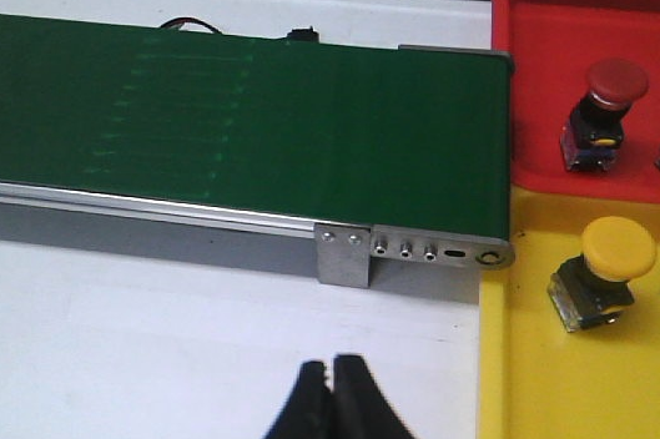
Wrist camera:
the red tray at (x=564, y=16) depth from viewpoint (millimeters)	538
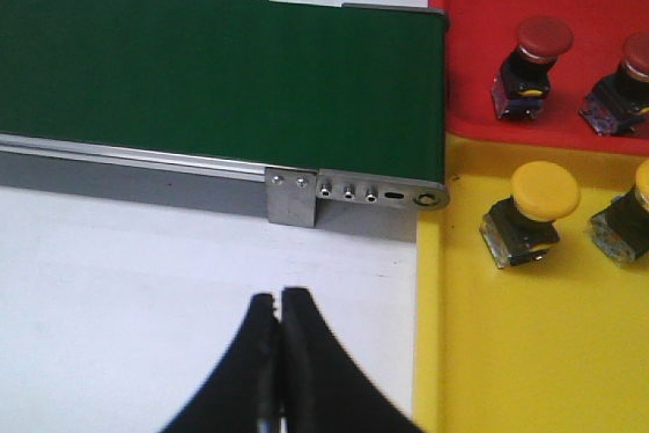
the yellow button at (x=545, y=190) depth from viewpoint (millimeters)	325
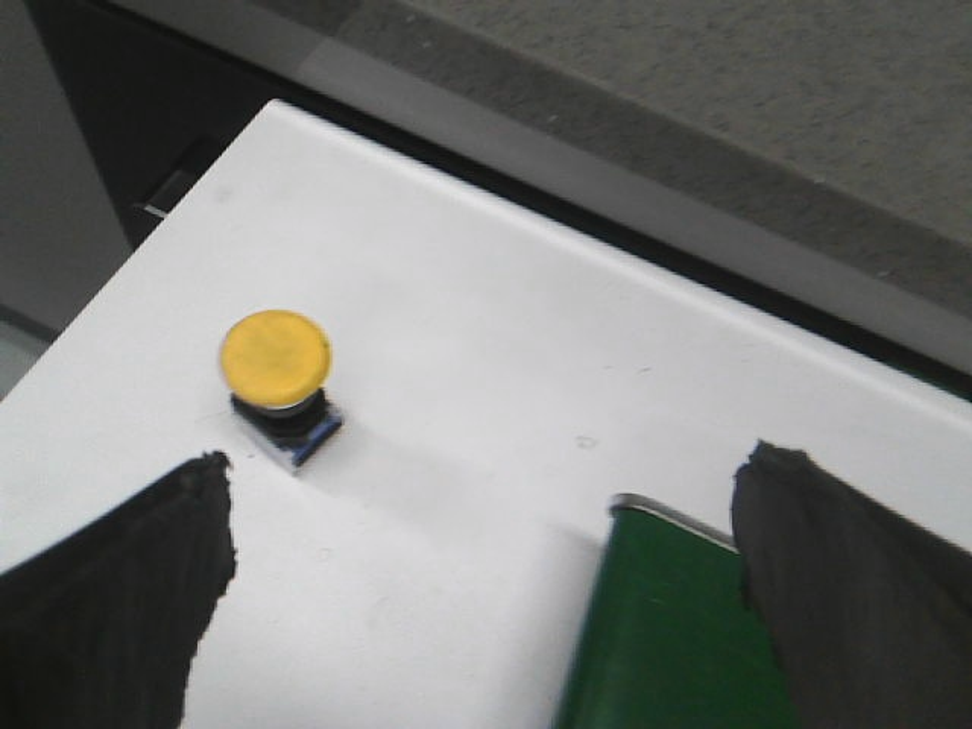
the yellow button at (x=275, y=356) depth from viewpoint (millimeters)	261
